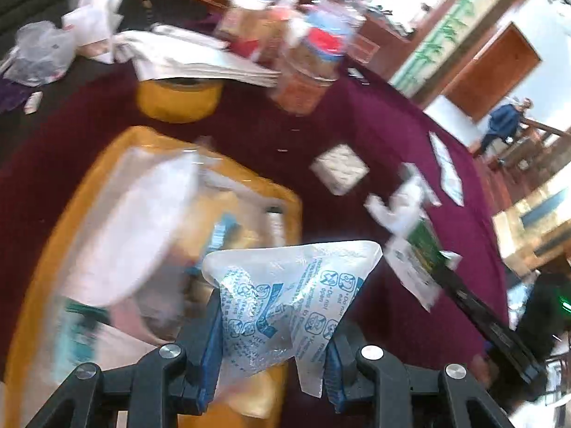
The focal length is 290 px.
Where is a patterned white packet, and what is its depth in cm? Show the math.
Position in the image: (339, 167)
Endpoints: (324, 152), (355, 186)
Size in pixels = √((355 - 324)² + (186 - 152)²) = 46 px
True size ≈ 6.2 cm
Depth = focal length · true size / size in pixels = 290 · 6.2 / 46 = 39.1 cm
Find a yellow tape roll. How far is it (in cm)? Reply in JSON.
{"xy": [178, 99], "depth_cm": 30.2}
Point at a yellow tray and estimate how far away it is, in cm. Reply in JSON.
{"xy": [55, 255], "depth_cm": 16.5}
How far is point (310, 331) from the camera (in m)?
0.098
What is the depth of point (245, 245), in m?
0.250
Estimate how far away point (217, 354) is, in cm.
8.9
